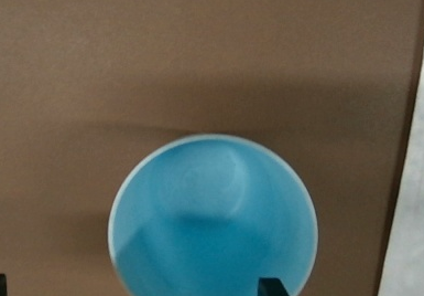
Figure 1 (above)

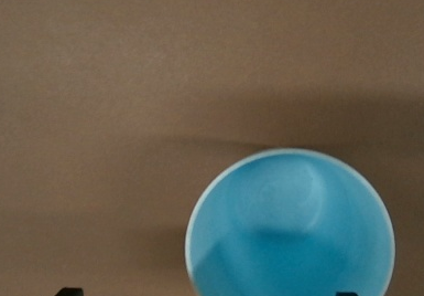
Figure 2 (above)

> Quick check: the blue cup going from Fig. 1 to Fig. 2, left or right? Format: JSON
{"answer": "right"}
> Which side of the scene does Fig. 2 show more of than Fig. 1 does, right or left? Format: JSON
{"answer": "left"}
